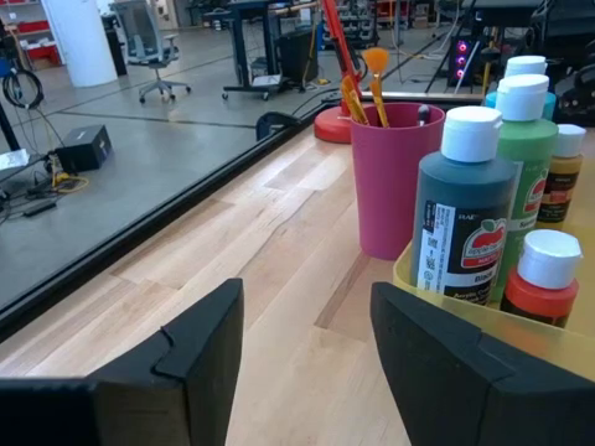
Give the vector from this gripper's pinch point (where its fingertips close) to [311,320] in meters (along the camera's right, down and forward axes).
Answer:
(0.008, 0.056, 0.206)

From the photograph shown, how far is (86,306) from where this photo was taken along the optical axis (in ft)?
1.136

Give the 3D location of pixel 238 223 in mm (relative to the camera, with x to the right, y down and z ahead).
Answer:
(-67, 1, 451)

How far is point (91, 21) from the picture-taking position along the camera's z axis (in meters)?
3.989

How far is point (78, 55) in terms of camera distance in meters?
4.072

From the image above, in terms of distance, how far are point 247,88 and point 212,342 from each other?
3632mm

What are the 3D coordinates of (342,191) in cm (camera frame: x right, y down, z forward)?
(5.4, -3.8, 49.6)

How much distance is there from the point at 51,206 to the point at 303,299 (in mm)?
2328

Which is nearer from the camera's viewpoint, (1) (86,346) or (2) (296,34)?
(1) (86,346)

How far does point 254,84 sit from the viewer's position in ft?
11.434

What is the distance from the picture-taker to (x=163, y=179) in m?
2.314

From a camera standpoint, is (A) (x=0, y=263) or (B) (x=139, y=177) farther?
(B) (x=139, y=177)

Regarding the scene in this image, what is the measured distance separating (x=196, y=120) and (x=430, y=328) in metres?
3.287

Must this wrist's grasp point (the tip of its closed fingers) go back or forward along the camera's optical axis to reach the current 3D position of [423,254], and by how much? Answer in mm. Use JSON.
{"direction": "forward", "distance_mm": 132}

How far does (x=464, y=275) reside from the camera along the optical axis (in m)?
0.234

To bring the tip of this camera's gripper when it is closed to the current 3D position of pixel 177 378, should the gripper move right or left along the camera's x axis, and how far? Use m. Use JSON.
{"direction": "left", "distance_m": 0.020}

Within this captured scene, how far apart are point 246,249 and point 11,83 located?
319.6 centimetres

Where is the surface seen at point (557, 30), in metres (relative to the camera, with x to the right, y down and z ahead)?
(0.366, -0.273, 0.591)

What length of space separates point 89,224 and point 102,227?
0.085 metres

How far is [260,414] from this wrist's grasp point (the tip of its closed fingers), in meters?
0.167

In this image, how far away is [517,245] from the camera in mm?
296

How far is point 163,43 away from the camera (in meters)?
3.474

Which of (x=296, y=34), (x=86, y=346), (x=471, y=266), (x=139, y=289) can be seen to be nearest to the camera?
(x=471, y=266)

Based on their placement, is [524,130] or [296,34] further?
[296,34]

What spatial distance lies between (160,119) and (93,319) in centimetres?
326.0

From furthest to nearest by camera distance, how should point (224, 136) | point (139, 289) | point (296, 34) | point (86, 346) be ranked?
point (296, 34) → point (224, 136) → point (139, 289) → point (86, 346)

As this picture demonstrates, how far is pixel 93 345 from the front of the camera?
306mm
